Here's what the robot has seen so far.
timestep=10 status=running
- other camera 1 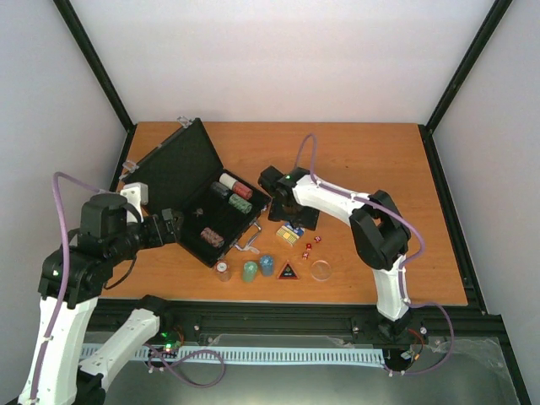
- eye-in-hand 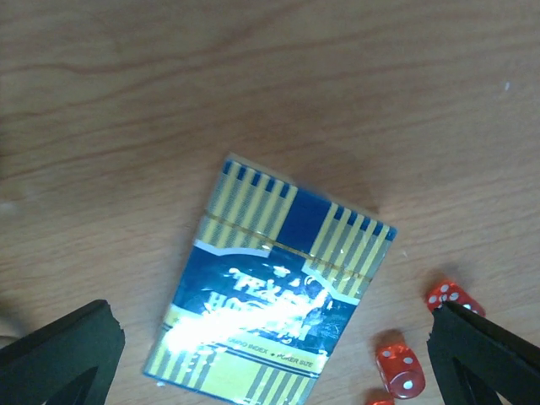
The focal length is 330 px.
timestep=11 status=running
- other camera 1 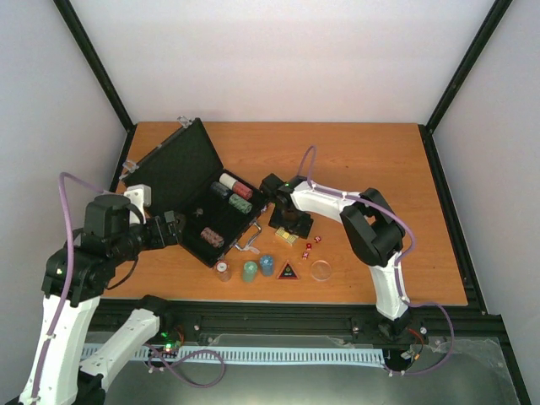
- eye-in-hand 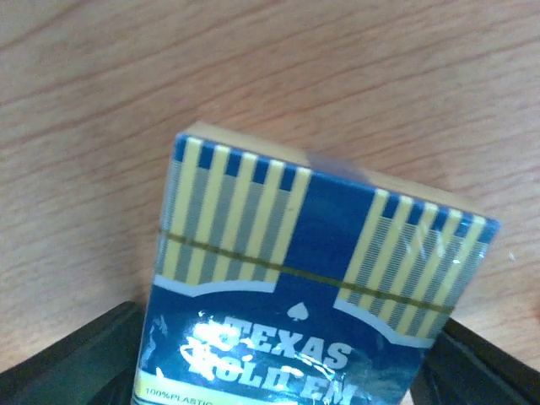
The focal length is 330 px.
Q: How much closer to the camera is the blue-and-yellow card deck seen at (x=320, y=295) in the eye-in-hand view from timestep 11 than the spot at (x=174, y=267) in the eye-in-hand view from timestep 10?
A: 7.0 cm
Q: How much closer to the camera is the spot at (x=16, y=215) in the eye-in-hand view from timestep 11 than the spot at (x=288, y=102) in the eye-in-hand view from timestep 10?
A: 3.7 cm
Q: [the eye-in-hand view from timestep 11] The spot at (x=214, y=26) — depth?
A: Roughly 7.0 cm
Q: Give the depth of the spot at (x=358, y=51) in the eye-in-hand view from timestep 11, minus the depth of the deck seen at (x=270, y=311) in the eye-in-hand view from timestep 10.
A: -4.8 cm
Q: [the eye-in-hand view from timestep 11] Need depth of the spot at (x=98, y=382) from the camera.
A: Roughly 7.1 cm
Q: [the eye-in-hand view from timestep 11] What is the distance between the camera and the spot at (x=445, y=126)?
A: Roughly 7.7 cm
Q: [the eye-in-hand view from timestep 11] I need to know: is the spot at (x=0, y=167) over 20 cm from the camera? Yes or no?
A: No
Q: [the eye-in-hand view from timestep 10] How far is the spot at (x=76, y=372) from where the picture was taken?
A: Roughly 7.5 cm
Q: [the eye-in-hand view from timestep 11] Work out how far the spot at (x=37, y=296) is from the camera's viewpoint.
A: Roughly 9.5 cm
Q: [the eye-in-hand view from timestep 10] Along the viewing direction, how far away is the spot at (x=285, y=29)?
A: Roughly 11.7 cm
